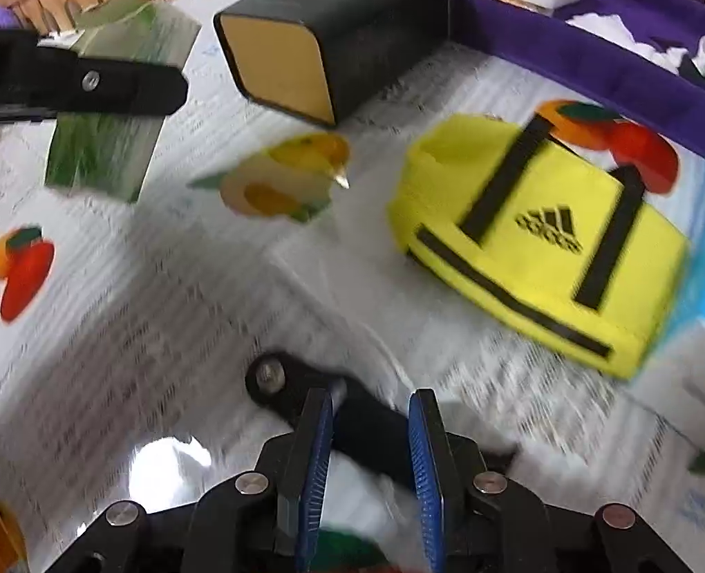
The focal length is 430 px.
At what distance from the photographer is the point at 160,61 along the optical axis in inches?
4.78

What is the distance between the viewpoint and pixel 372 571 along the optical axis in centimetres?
10.7

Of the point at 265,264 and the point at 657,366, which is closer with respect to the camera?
the point at 657,366

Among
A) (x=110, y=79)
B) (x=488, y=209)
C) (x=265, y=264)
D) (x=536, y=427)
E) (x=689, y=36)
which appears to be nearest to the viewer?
(x=110, y=79)

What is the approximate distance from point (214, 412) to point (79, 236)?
136 mm

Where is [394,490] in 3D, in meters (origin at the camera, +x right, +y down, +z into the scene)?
(0.012, 0.062, 0.119)

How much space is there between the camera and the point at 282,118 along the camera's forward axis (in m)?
0.218

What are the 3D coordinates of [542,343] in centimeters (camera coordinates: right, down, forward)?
(6.2, 1.8, 12.9)

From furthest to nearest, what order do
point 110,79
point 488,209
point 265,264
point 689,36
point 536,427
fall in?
point 689,36 → point 265,264 → point 488,209 → point 536,427 → point 110,79

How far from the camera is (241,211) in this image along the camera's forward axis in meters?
0.185

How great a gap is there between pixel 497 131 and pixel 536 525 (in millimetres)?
141

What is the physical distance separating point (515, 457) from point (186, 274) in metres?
0.144

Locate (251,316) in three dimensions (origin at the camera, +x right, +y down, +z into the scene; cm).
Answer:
(-3.8, 1.1, 15.7)

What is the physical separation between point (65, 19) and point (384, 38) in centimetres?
136.9

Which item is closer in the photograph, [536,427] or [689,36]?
[536,427]

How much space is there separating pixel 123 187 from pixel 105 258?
0.072m

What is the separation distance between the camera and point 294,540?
0.065 metres

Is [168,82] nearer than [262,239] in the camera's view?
Yes

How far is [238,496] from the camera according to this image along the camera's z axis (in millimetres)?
71

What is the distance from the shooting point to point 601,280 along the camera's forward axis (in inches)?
4.86

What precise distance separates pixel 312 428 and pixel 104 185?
107mm

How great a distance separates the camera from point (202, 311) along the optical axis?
16.1 cm

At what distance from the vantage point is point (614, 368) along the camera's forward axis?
0.117 meters
